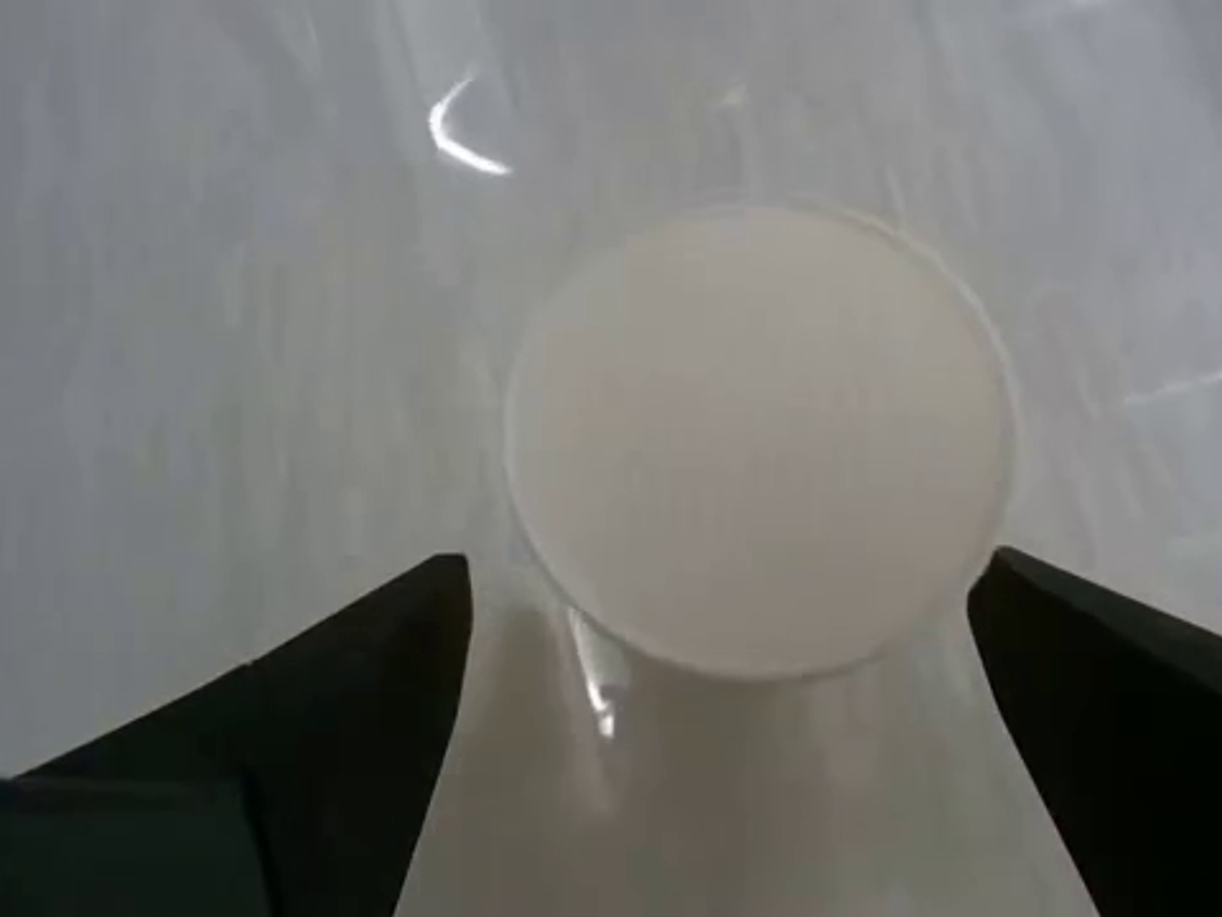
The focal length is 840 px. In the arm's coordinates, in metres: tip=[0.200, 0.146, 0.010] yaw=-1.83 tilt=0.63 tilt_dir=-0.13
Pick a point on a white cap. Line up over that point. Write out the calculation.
White cap: at (765, 441)
Where the gripper would land: (740, 596)
Error right in the picture ~ 0.003 m
Error up in the picture ~ 0.011 m
Picture right, in the arm's axes = (cos(yaw), sin(yaw)) = (cos(-1.83), sin(-1.83)) = (-0.256, -0.967)
Picture up, in the arm's axes = (-sin(yaw), cos(yaw)) = (0.967, -0.256)
Move = error right * picture right + error up * picture up = 0.003 * (-0.256, -0.967) + 0.011 * (0.967, -0.256) = (0.010, -0.006) m
Target = tip + move = (0.200, 0.146) + (0.010, -0.006) = (0.210, 0.140) m
Length of the move = sqrt(0.010**2 + (-0.006)**2) = 0.012 m
Lined up already (within 0.02 m)? 0.012 < 0.02, so yes
